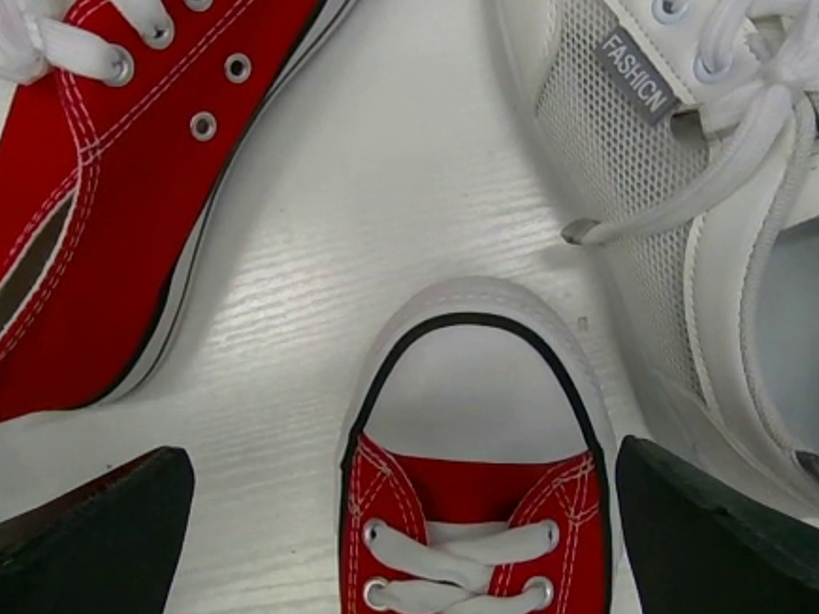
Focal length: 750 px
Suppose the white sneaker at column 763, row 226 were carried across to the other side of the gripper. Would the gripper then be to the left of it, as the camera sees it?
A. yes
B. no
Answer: B
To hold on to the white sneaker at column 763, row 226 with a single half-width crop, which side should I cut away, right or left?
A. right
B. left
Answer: B
